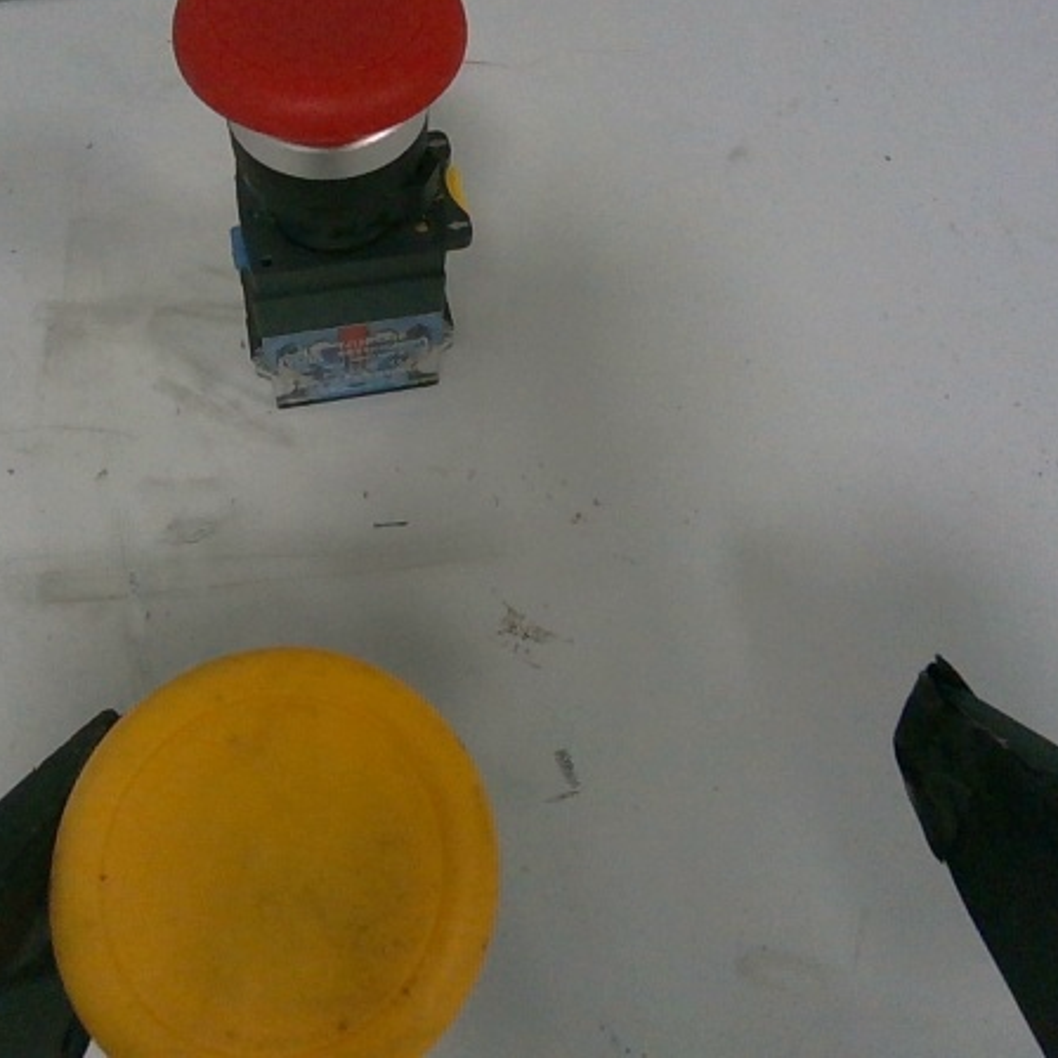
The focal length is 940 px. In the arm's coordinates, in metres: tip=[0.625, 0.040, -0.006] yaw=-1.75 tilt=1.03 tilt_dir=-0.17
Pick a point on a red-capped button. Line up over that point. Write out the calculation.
Red-capped button: at (322, 31)
Spot straight below the gripper: (454, 819)
Offset right in the picture ≈ -0.020 m
Offset up in the picture ≈ 0.084 m
Picture right, in the arm's axes = (cos(yaw), sin(yaw)) = (cos(-1.75), sin(-1.75)) = (-0.178, -0.984)
Picture up, in the arm's axes = (-sin(yaw), cos(yaw)) = (0.984, -0.178)
Move = offset right × picture right + offset up × picture up = -0.020 × (-0.178, -0.984) + 0.084 × (0.984, -0.178) = (0.086, 0.005) m
New position = tip + move = (0.625, 0.040) + (0.086, 0.005) = (0.711, 0.045) m
Distance to move = √(0.086² + 0.005²) = 0.086 m
Lined up before moving (within 0.02 m)? 0.086 ≥ 0.02, so no
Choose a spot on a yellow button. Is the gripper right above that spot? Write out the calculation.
Yellow button: at (275, 853)
Spot straight below the gripper: (454, 819)
Offset right in the picture ≈ -0.018 m
Offset up in the picture ≈ -0.018 m
Picture right, in the arm's axes = (cos(yaw), sin(yaw)) = (cos(-1.75), sin(-1.75)) = (-0.178, -0.984)
Picture up, in the arm's axes = (-sin(yaw), cos(yaw)) = (0.984, -0.178)
Move = offset right × picture right + offset up × picture up = -0.018 × (-0.178, -0.984) + (-0.018) × (0.984, -0.178) = (-0.015, 0.021) m
New position = tip + move = (0.625, 0.040) + (-0.015, 0.021) = (0.610, 0.061) m
Distance to move = √((-0.015)² + 0.021²) = 0.026 m
Lined up (within 0.02 m)? 0.026 ≥ 0.02, so no
